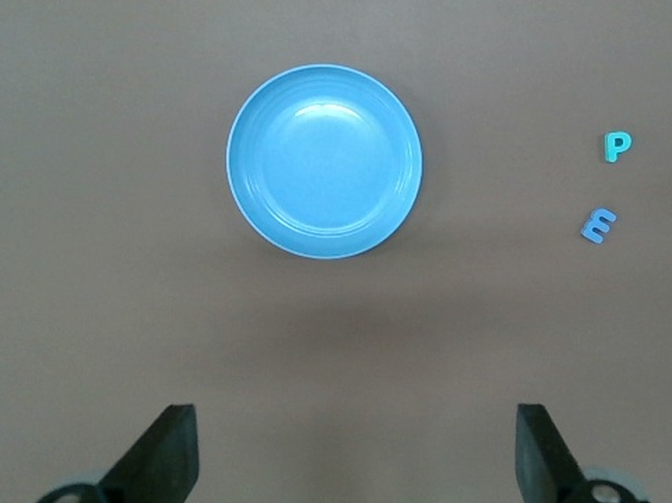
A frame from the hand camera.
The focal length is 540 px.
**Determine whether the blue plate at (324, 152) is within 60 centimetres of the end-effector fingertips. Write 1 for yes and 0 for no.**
1

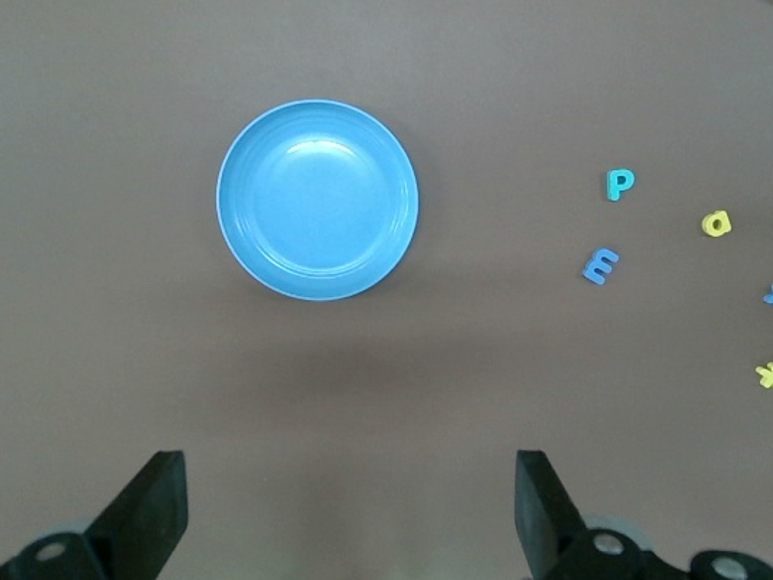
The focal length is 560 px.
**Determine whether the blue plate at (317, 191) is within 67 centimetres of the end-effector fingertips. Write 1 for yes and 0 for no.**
1

